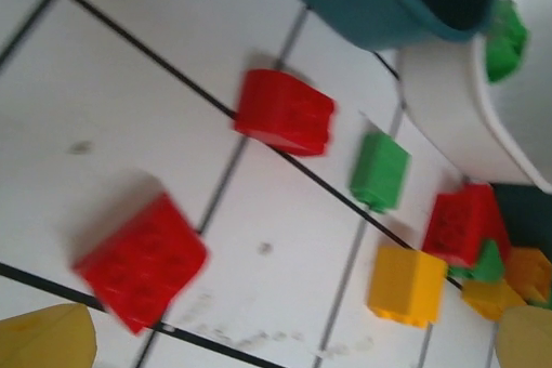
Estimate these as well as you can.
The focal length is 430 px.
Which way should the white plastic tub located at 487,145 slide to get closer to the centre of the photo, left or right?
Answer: left
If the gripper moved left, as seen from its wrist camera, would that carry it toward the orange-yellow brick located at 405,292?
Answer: no
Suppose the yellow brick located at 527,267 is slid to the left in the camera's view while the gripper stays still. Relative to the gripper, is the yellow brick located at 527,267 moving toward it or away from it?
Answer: toward it
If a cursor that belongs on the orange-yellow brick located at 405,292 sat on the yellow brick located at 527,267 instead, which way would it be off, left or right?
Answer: right
